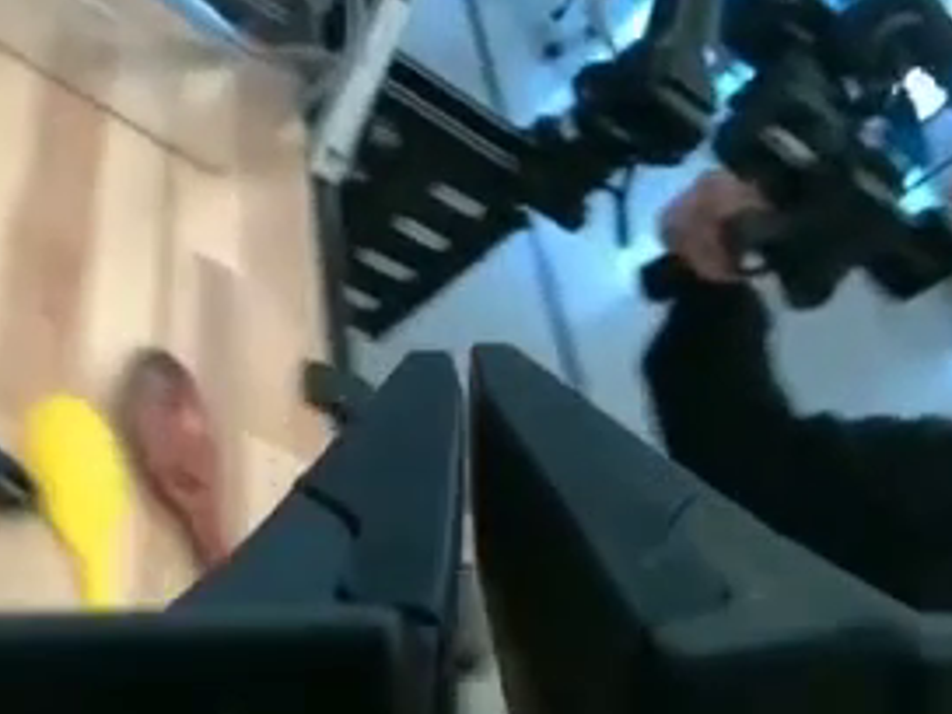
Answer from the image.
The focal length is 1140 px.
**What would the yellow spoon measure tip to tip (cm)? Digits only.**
8.0

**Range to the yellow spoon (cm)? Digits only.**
43.8

